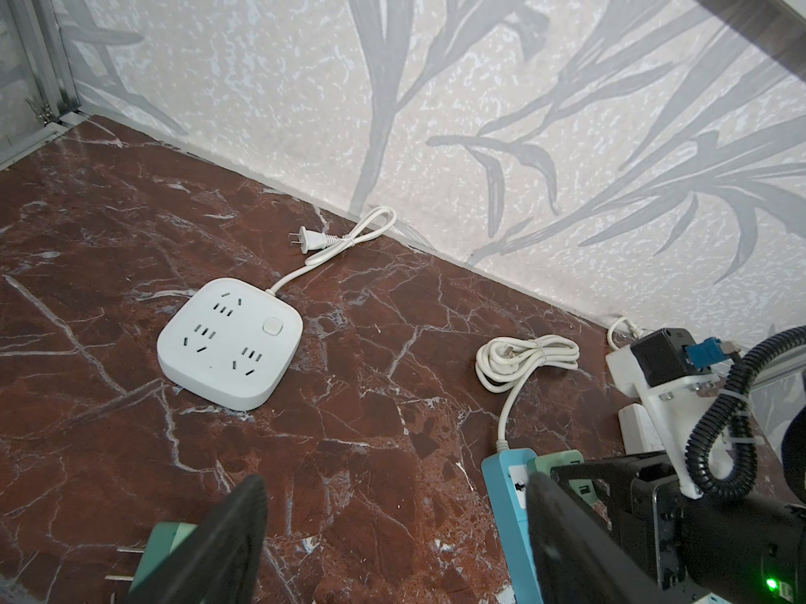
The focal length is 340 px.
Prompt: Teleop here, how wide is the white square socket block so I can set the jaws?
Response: 10.1 cm.

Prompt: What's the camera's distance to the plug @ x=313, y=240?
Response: 41.5 cm.

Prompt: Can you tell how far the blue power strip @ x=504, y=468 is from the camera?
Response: 32.1 cm.

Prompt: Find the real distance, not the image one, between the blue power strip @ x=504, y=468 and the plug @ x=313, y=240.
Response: 31.3 cm.

